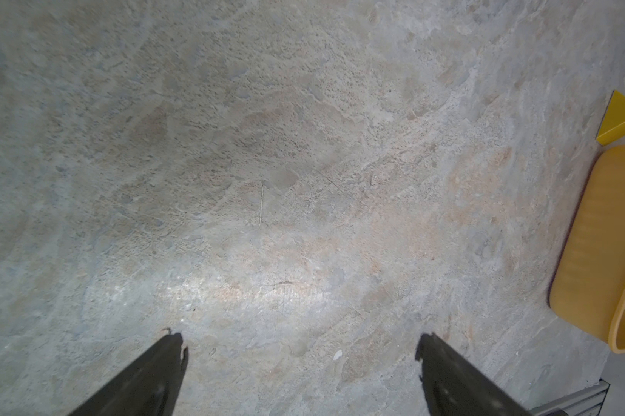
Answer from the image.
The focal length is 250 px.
the box @ x=593, y=246 distance from fingertips (m) = 0.412
